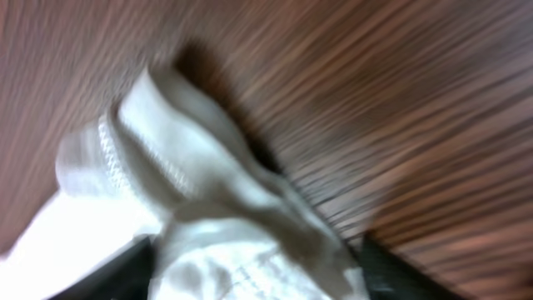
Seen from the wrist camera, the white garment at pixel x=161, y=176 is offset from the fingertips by 0.03 metres to the left.
